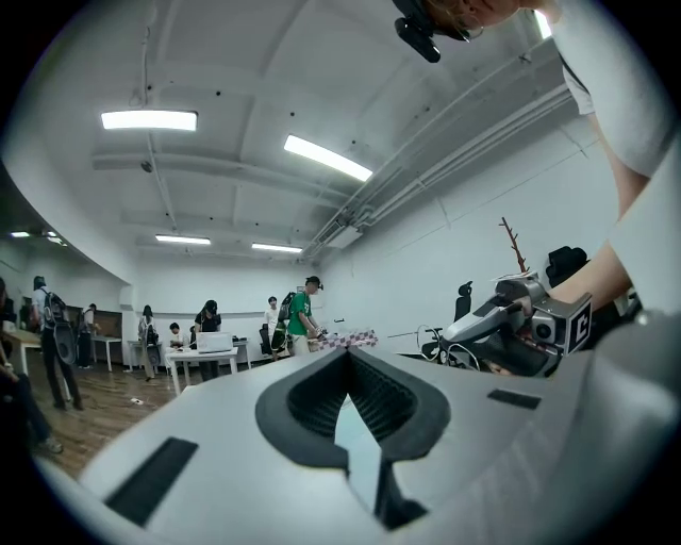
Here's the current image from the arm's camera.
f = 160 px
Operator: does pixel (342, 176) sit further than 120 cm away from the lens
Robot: yes
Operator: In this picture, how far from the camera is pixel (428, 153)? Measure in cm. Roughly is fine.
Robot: 236 cm
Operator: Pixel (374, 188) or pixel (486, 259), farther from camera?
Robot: pixel (374, 188)
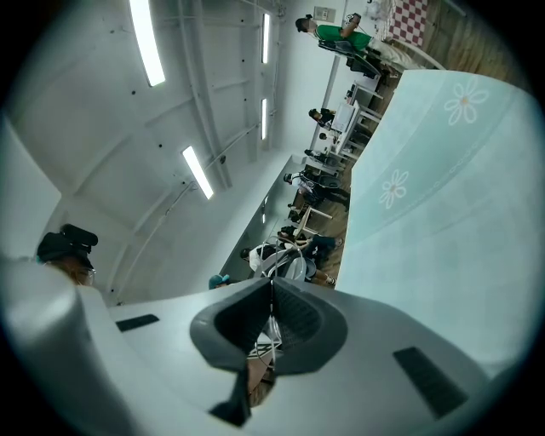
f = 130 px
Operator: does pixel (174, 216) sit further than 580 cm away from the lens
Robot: no
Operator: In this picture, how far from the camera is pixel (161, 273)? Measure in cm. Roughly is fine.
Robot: 246 cm
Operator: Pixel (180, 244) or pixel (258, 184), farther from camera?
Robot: pixel (258, 184)
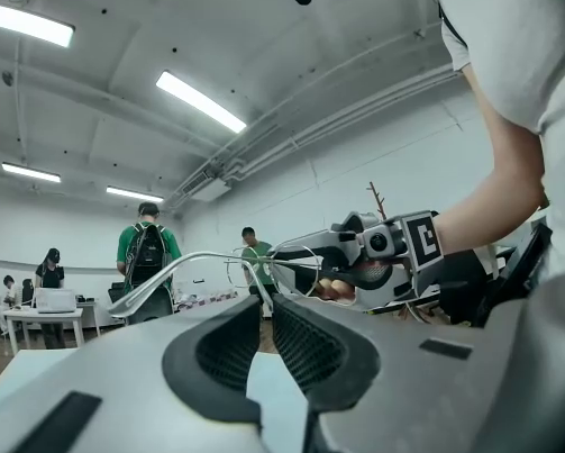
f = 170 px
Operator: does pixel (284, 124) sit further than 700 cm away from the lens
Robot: no
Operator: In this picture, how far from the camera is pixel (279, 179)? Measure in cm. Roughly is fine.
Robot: 331 cm
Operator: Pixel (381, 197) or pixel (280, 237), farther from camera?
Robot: pixel (280, 237)
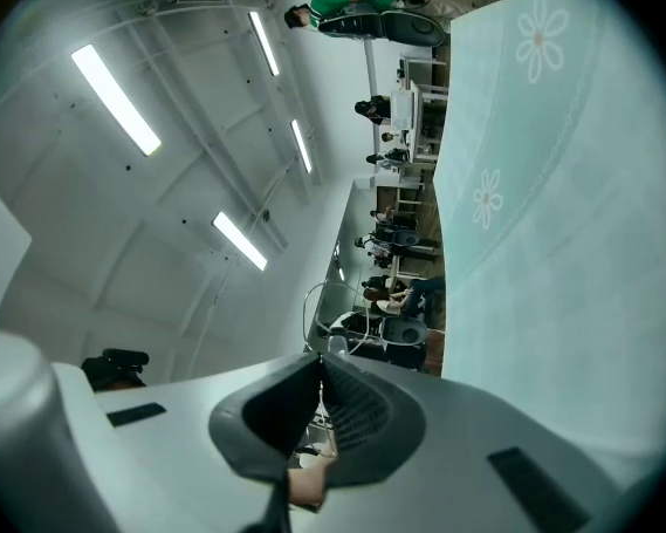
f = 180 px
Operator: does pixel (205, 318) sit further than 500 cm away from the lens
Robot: no
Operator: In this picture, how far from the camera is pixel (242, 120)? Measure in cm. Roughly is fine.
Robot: 240 cm
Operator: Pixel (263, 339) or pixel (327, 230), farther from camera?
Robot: pixel (327, 230)
